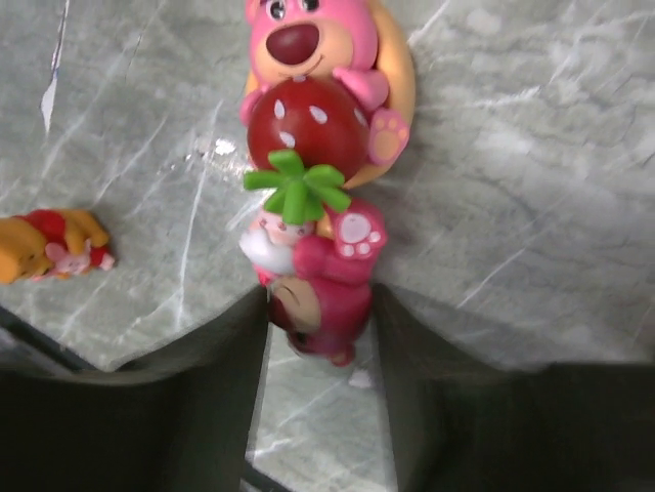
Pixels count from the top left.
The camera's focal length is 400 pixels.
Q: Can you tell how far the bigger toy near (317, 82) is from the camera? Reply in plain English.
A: Relative to the camera, the bigger toy near (317, 82) sits at a depth of 3.7 in.
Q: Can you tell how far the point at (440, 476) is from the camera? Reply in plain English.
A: Relative to the camera, the point at (440, 476) sits at a depth of 2.6 in.
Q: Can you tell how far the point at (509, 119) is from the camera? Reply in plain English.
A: Relative to the camera, the point at (509, 119) sits at a depth of 4.9 in.
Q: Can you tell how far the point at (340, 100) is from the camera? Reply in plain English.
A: Relative to the camera, the point at (340, 100) sits at a depth of 3.6 in.
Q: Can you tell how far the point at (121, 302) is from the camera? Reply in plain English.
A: Relative to the camera, the point at (121, 302) sits at a depth of 7.4 in.
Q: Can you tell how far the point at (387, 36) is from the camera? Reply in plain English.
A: Relative to the camera, the point at (387, 36) sits at a depth of 4.3 in.
